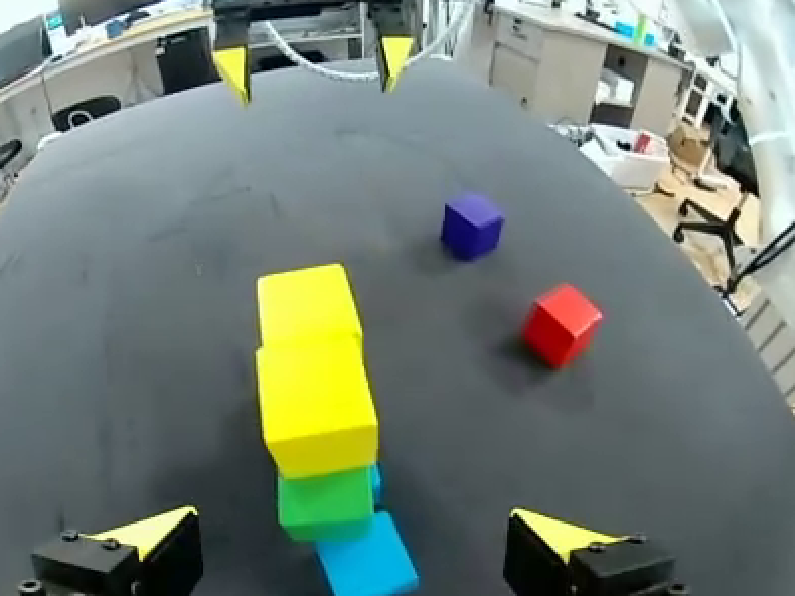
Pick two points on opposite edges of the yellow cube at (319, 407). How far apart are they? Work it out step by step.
Real size ≈ 3.0 cm
Opposite edges: (260, 415), (370, 402)
Apparent size = √((370 - 260)² + (415 - 402)²) = 111 px
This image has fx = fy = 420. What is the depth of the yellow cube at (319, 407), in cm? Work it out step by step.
Distance from the camera = focal length × real size / apparent size = 420 × 3.0 / 111 = 11.4 cm
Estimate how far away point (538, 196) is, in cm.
32.5
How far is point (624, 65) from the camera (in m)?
1.49
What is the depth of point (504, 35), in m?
1.45
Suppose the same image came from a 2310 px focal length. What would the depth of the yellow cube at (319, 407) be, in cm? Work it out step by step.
Distance from the camera = focal length × real size / apparent size = 2310 × 3.0 / 111 = 62.4 cm
